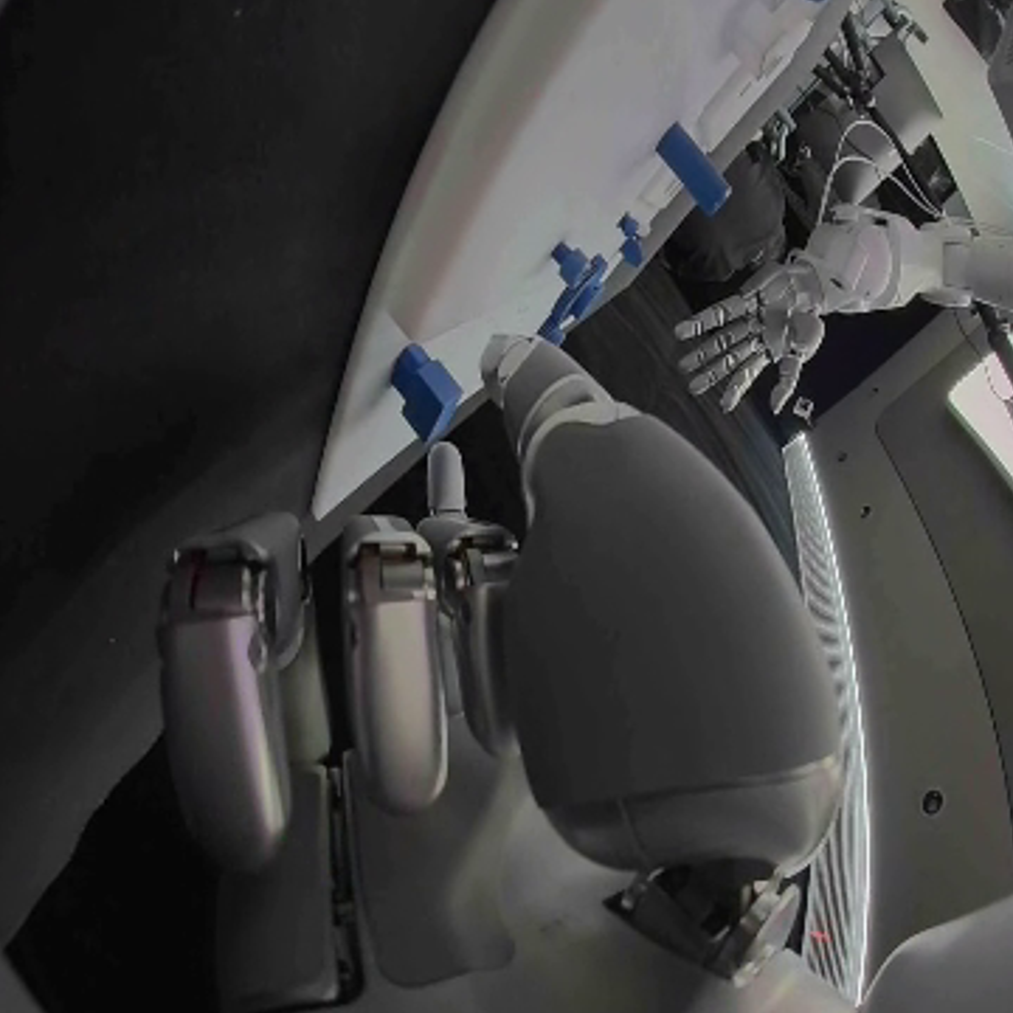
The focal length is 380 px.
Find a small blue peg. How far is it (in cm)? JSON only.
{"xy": [423, 389], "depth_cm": 13.5}
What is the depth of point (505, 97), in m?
0.067
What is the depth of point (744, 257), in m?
1.247
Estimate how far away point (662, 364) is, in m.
1.652
